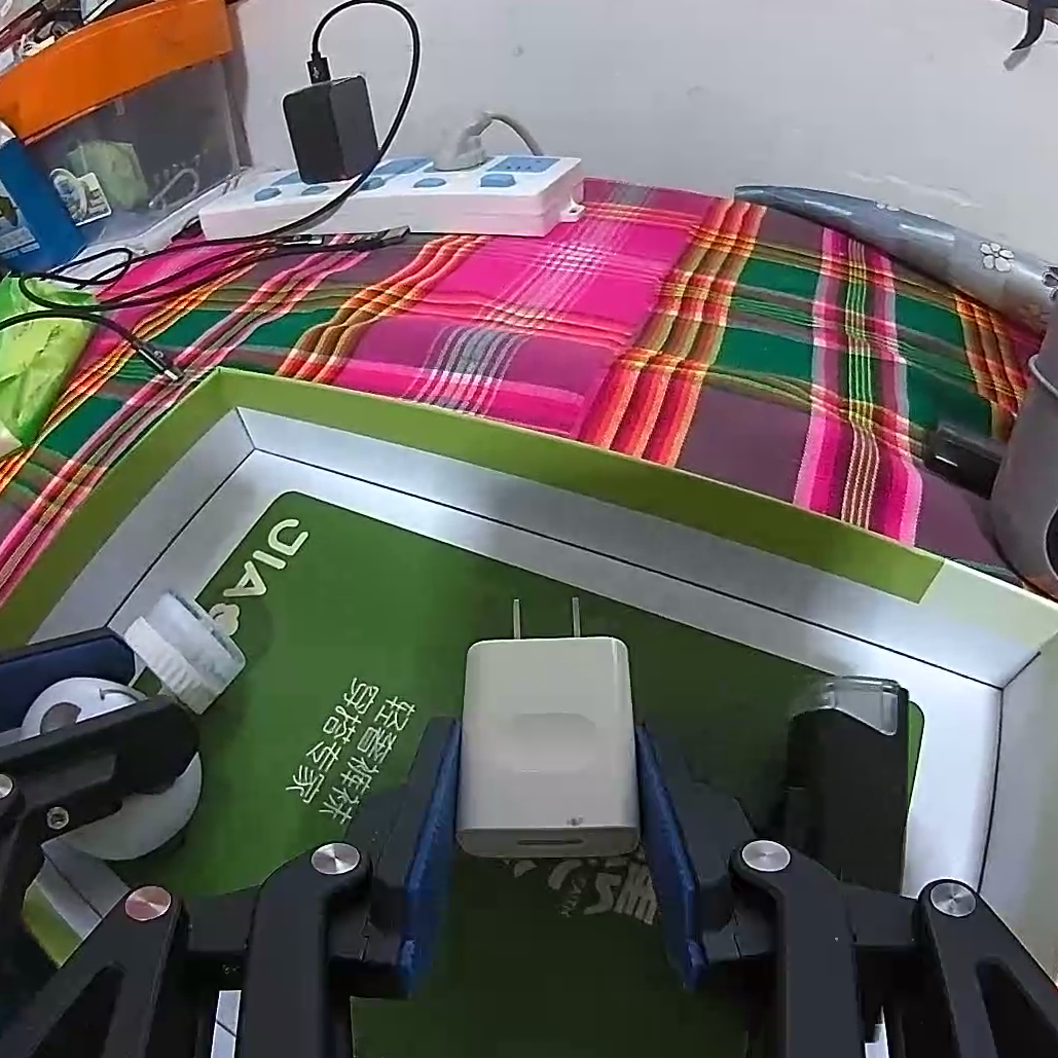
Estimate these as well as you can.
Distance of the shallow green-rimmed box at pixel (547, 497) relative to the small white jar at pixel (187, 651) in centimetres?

9.1

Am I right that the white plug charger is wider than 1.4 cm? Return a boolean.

True

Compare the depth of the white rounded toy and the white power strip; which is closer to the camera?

white rounded toy

